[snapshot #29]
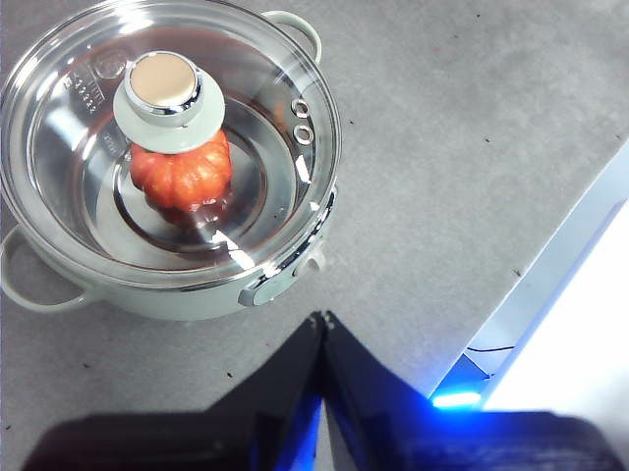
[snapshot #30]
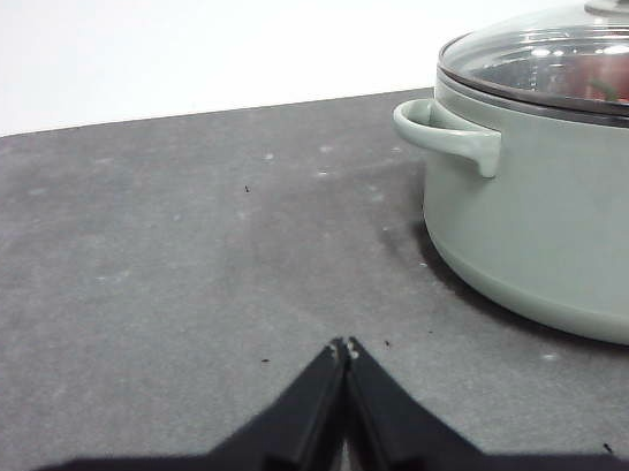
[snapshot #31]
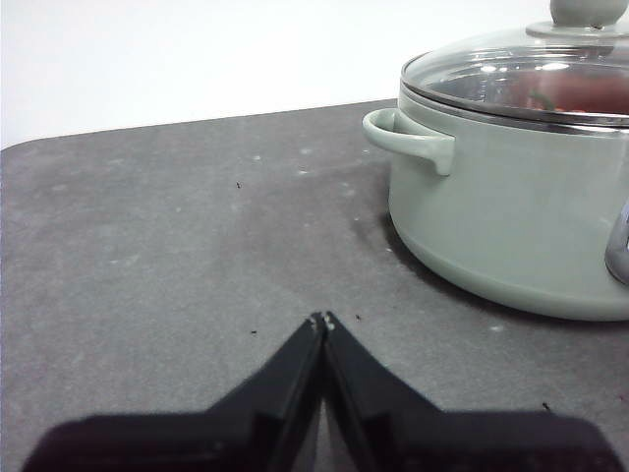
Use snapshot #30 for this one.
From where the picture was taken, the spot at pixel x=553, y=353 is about 291 mm away.
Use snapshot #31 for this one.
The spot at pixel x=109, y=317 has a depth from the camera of 326 mm.
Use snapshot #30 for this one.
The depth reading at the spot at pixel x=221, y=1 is 701 mm.
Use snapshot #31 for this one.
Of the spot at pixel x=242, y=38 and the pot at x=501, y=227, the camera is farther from the spot at pixel x=242, y=38.
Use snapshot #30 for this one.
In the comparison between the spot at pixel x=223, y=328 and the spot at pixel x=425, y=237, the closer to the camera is the spot at pixel x=223, y=328.
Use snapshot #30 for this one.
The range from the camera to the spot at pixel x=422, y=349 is 303 mm.
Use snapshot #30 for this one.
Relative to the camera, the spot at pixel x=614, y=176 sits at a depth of 230 mm.
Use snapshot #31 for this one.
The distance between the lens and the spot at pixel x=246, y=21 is 693 mm.
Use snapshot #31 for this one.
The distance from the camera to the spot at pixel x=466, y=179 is 268 mm.
